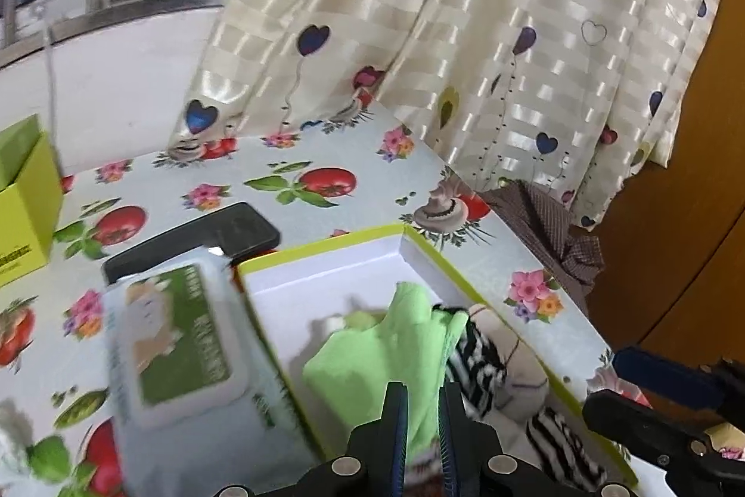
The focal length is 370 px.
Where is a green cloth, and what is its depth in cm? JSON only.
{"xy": [409, 348], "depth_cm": 18.6}
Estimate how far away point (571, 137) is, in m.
0.66
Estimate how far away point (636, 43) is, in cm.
51.0
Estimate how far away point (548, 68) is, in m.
0.56
